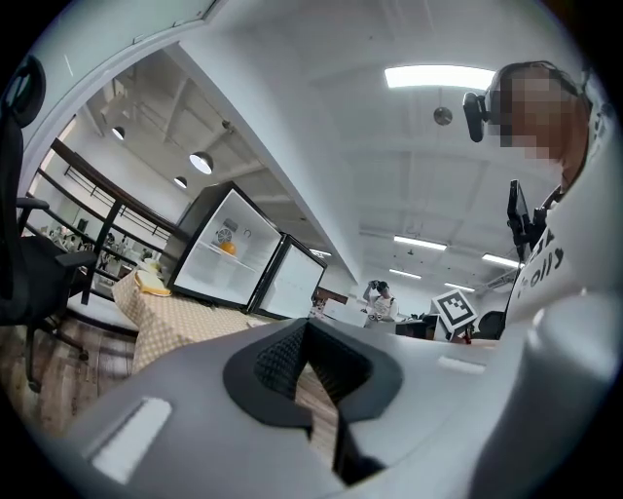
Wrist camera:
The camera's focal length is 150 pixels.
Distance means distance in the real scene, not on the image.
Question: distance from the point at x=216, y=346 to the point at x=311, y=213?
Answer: 2.40 m

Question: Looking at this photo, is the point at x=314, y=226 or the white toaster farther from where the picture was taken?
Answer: I can't find the white toaster in this picture.

